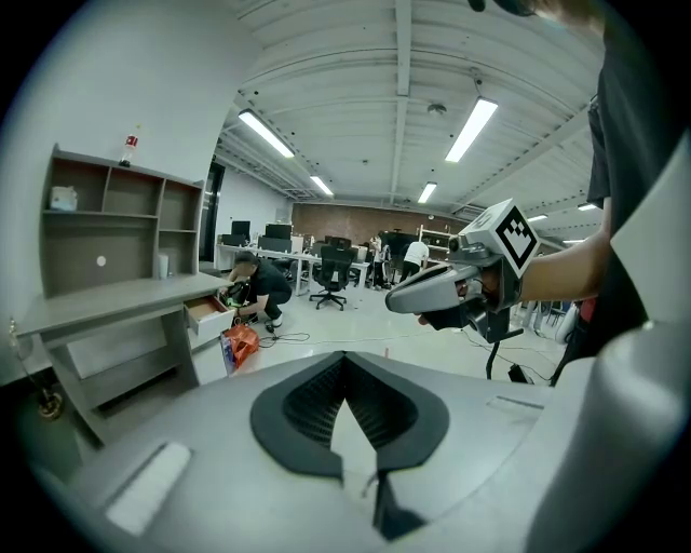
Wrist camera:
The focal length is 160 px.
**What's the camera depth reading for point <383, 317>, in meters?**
2.52

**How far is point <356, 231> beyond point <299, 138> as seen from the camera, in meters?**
2.55

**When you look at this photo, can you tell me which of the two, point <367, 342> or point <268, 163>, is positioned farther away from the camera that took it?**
point <268, 163>

